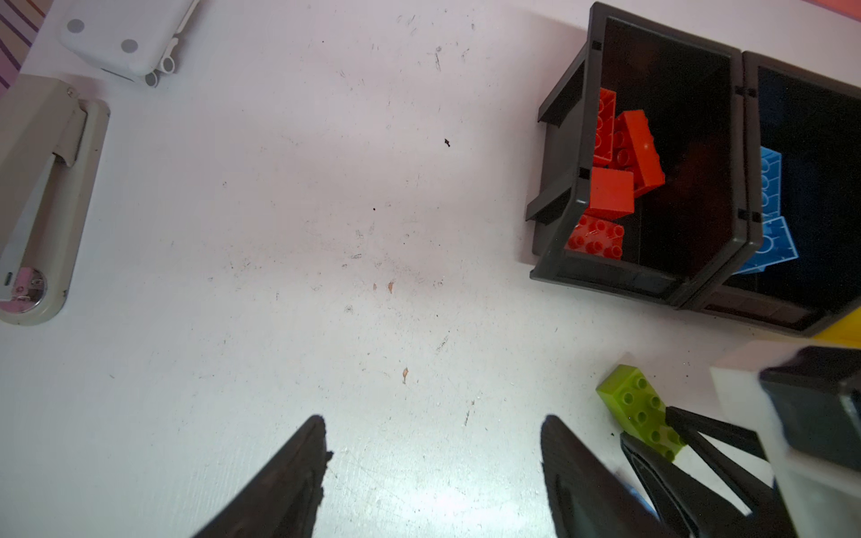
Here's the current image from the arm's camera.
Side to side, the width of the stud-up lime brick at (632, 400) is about 3.6 cm.
